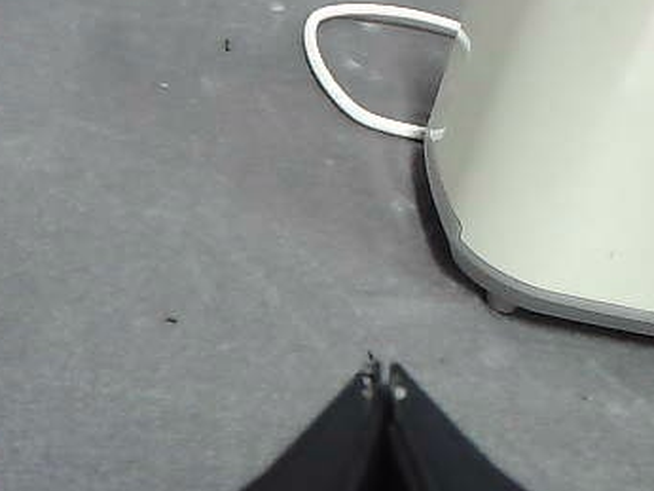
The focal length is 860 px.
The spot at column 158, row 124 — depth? Approximately 42.8 centimeters
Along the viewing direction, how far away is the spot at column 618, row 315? Approximately 34.3 centimeters
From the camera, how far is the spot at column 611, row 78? Approximately 28.6 centimeters
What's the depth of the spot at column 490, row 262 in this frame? Approximately 34.4 centimeters
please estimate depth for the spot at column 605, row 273 Approximately 32.9 centimeters
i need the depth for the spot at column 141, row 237 Approximately 35.3 centimeters
